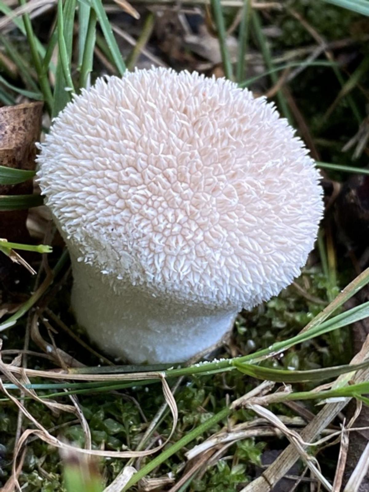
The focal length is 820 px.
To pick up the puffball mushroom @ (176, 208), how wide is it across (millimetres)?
39 millimetres
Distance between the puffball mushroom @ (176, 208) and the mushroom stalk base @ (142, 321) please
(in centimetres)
2.3 centimetres
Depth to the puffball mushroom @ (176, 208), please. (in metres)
0.109 metres
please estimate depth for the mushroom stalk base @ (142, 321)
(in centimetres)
12.5 centimetres
